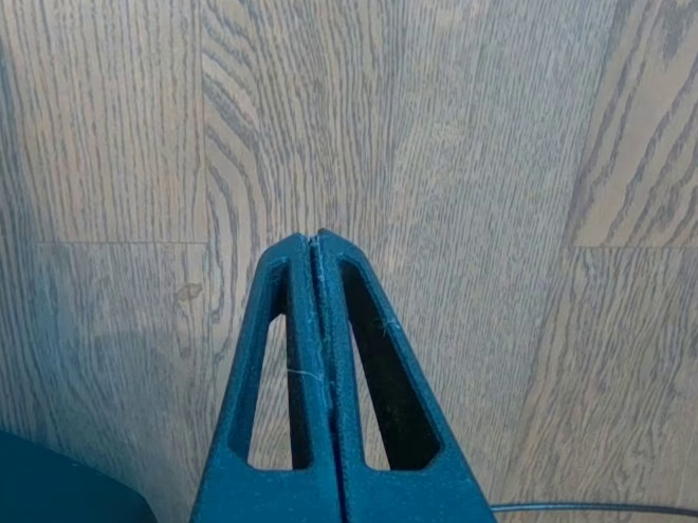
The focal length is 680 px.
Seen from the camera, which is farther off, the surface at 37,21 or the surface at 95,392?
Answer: The surface at 95,392
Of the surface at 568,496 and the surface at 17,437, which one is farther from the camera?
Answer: The surface at 568,496
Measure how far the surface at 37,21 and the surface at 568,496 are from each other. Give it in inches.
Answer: 21.7 inches
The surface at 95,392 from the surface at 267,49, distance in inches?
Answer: 11.7 inches
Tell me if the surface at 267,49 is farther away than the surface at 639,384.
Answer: No
